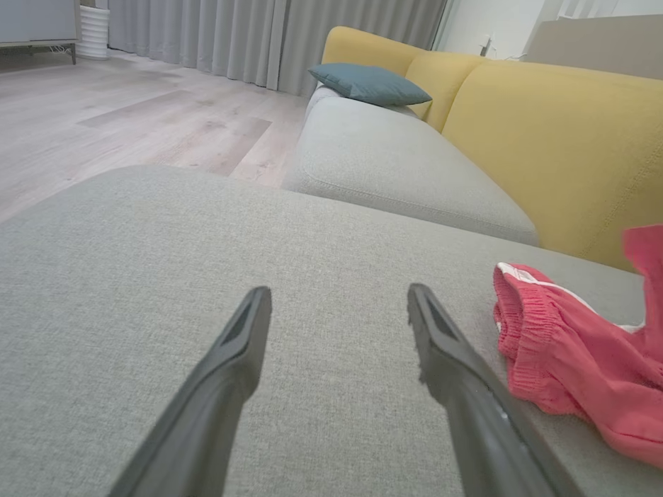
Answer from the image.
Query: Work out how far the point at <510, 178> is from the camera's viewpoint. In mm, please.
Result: 974mm
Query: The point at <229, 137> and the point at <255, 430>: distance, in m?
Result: 1.869m
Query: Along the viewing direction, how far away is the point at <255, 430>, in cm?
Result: 19.0cm
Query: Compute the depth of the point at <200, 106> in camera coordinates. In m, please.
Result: 2.270m
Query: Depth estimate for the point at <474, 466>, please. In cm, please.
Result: 6.3cm
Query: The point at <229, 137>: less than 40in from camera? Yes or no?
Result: no
